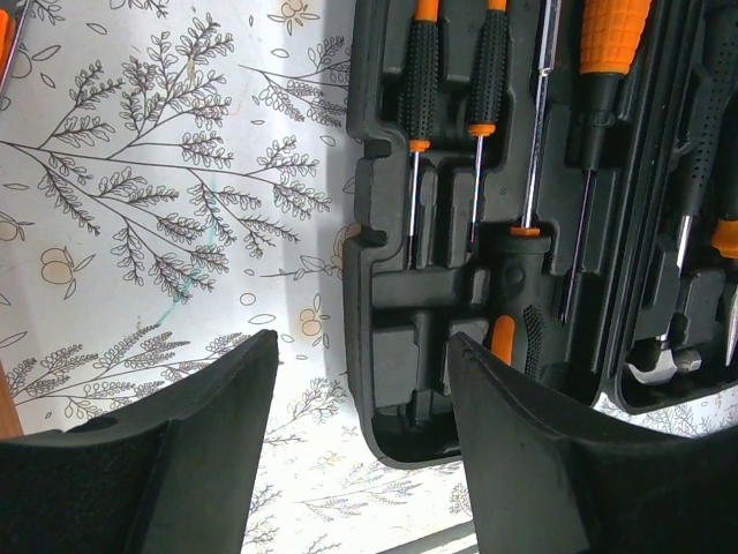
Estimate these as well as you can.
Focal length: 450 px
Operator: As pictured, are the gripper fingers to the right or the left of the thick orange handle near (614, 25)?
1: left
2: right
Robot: 1
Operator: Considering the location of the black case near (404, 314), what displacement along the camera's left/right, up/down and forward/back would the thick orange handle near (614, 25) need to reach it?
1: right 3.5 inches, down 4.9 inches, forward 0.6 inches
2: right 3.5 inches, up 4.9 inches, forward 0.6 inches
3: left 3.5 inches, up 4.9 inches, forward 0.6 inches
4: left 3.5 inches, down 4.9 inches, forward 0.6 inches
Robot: 4
